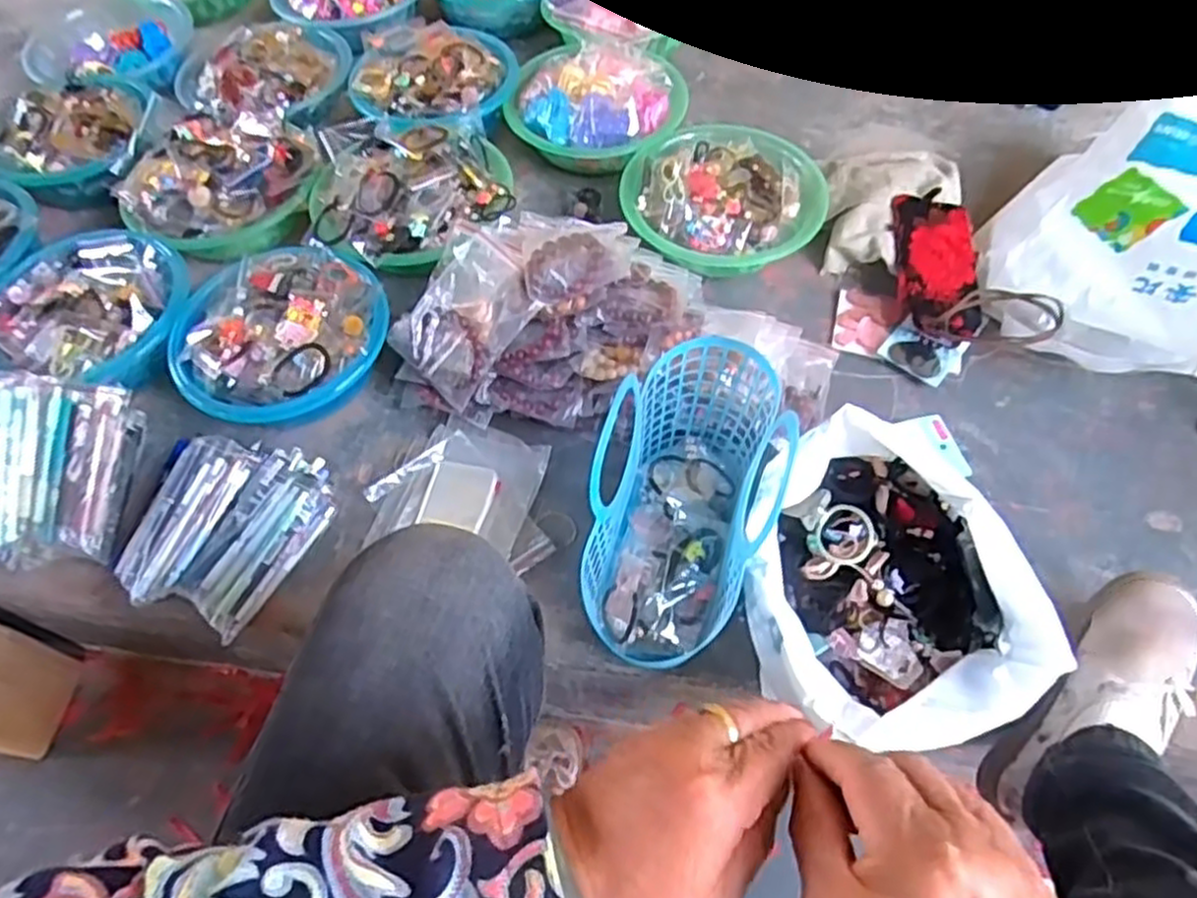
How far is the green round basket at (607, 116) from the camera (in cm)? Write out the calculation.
Endpoints: (504, 107), (688, 106)
Physical size ≈ 24.4 cm
Size in the image = √((688 - 504)² + (107 - 106)²) = 184 px
Focal length ≈ 750 px
Distance from the camera = focal length · physical size / size in the image = 750 · 24.4 / 184 = 99.5 cm
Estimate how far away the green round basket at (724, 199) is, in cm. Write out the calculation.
Endpoints: (618, 199), (830, 199)
Physical size ≈ 26.0 cm
Size in the image = 830 - 618 = 212 px
Distance from the camera = focal length · physical size / size in the image = 750 · 26.0 / 212 = 92.0 cm
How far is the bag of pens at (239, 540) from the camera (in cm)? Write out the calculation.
Endpoints: (324, 461), (220, 643)
Physical size ≈ 20.0 cm
Size in the image = √((324 - 220)² + (643 - 461)²) = 210 px
Distance from the camera = focal length · physical size / size in the image = 750 · 20.0 / 210 = 71.4 cm
